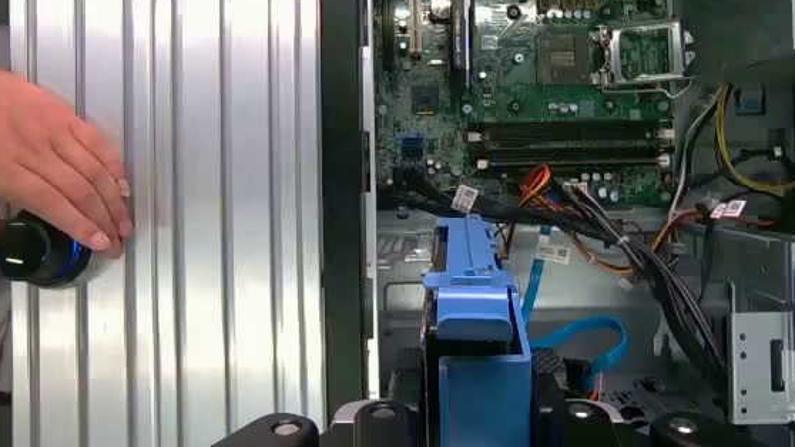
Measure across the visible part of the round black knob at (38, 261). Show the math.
Real size ≈ 4.4 cm
Edges: (27, 284), (55, 228)
Apparent size = sqrt((55 - 27)^2 + (284 - 228)^2) = 63 px
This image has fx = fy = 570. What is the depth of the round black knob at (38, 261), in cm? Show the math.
Depth = focal length * real size / apparent size = 570 * 4.4 / 63 = 39.8 cm
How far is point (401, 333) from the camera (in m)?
0.46
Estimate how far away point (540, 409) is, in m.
0.12
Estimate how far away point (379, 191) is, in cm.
42.1
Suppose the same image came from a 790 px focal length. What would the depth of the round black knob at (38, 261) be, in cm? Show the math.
Depth = focal length * real size / apparent size = 790 * 4.4 / 63 = 55.2 cm
